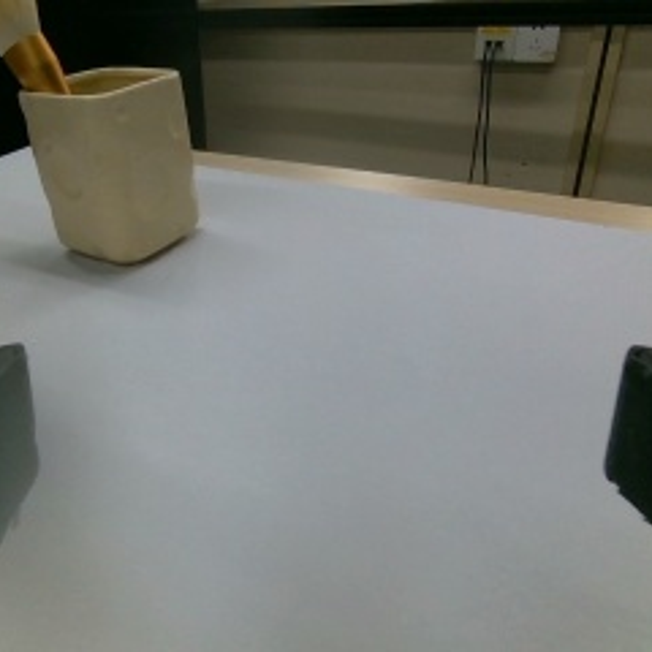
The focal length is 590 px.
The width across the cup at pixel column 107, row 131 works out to 4 inches.
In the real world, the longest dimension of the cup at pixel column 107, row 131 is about 5 inches.
